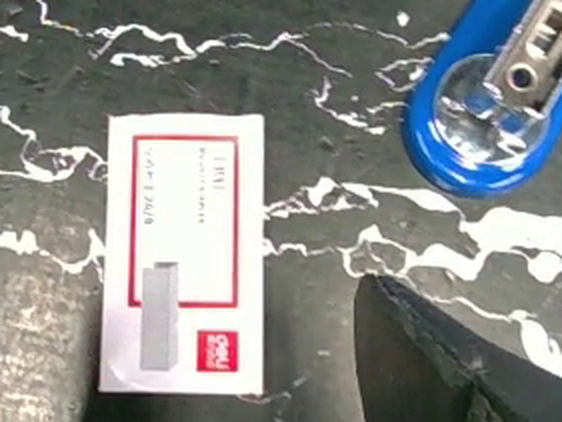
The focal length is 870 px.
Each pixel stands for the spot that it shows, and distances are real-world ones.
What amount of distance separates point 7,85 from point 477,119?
0.122 meters

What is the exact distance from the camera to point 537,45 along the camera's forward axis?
0.689 feet

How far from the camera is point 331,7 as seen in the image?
0.234 m

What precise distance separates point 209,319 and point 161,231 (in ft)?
0.083

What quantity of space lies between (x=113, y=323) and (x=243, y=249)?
1.47 inches

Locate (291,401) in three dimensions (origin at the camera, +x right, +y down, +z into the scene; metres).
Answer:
(0.002, 0.047, 0.218)

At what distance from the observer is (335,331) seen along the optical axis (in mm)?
221

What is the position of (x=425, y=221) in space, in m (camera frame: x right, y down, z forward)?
(0.036, 0.002, 0.227)

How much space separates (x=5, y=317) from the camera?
217 mm

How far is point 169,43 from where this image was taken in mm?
230

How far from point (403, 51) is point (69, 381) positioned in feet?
0.400

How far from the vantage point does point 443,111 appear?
22.1 centimetres

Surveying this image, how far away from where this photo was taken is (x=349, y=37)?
0.765 feet

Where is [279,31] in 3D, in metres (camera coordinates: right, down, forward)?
(-0.001, -0.048, 0.232)

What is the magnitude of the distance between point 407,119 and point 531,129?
0.030 meters

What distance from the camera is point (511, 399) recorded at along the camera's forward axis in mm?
90

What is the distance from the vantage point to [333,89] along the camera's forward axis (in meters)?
0.231

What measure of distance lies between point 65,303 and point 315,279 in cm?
6.4
